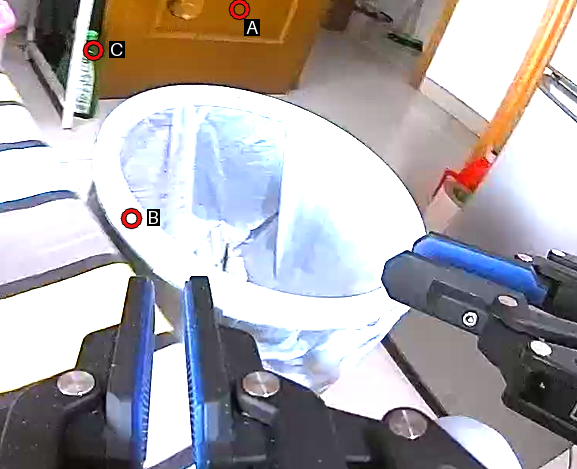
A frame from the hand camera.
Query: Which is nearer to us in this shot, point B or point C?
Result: point B
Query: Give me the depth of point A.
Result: ~52.4 in
